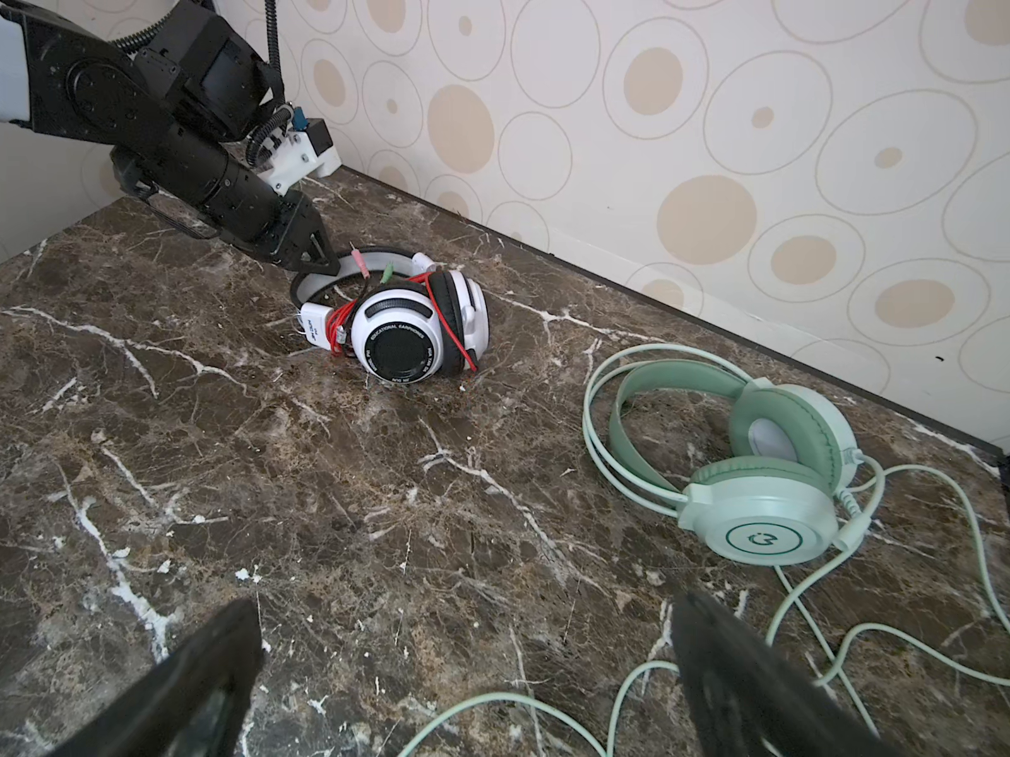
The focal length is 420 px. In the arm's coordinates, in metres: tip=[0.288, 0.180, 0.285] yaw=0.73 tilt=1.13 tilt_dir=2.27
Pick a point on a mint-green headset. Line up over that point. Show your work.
Mint-green headset: at (755, 503)
Where the gripper would land: (443, 690)
Gap right in the picture ≈ 0.227 m
Gap up in the picture ≈ 0.103 m
Picture right, in the arm's axes = (cos(yaw), sin(yaw)) = (cos(0.73), sin(0.73)) = (0.745, 0.667)
Picture up, in the arm's axes = (-sin(yaw), cos(yaw)) = (-0.667, 0.745)
Move = gap right × picture right + gap up × picture up = 0.227 × (0.745, 0.667) + 0.103 × (-0.667, 0.745) = (0.100, 0.228) m
Target = tip + move = (0.288, 0.180) + (0.100, 0.228) = (0.388, 0.408) m
Length of the move = √(0.100² + 0.228²) = 0.249 m
Already lined up (within 0.02 m)? 0.249 ≥ 0.02, so no
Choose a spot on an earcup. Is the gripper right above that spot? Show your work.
Earcup: at (730, 469)
Where the gripper would land: (443, 690)
Gap right in the picture ≈ 0.223 m
Gap up in the picture ≈ 0.132 m
Picture right, in the arm's axes = (cos(yaw), sin(yaw)) = (cos(0.73), sin(0.73)) = (0.745, 0.667)
Picture up, in the arm's axes = (-sin(yaw), cos(yaw)) = (-0.667, 0.745)
Move = gap right × picture right + gap up × picture up = 0.223 × (0.745, 0.667) + 0.132 × (-0.667, 0.745) = (0.078, 0.247) m
Target = tip + move = (0.288, 0.180) + (0.078, 0.247) = (0.366, 0.427) m
Length of the move = √(0.078² + 0.247²) = 0.259 m
Lined up (within 0.02 m)? 0.259 ≥ 0.02, so no
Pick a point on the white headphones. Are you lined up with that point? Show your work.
White headphones: at (414, 335)
Where the gripper would land: (443, 690)
Gap right in the picture ≈ -0.037 m
Gap up in the picture ≈ 0.252 m
Picture right, in the arm's axes = (cos(yaw), sin(yaw)) = (cos(0.73), sin(0.73)) = (0.745, 0.667)
Picture up, in the arm's axes = (-sin(yaw), cos(yaw)) = (-0.667, 0.745)
Move = gap right × picture right + gap up × picture up = -0.037 × (0.745, 0.667) + 0.252 × (-0.667, 0.745) = (-0.196, 0.163) m
Target = tip + move = (0.288, 0.180) + (-0.196, 0.163) = (0.092, 0.343) m
Length of the move = √((-0.196)² + 0.163²) = 0.255 m
Lined up (within 0.02 m)? 0.255 ≥ 0.02, so no
